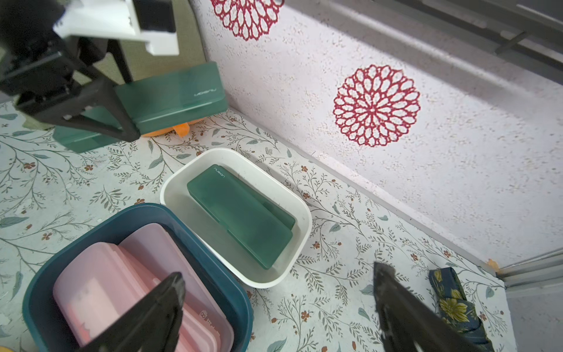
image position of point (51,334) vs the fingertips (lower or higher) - Lower
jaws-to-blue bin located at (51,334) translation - 0.25 meters to the left, 0.16 meters down and 0.06 meters forward
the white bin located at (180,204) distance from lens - 0.37 meters
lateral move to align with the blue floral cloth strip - 0.30 meters to the right
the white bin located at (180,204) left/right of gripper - Left
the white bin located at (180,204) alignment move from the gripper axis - 0.19 meters to the left and 0.13 meters down
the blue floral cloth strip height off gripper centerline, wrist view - 0.26 meters down
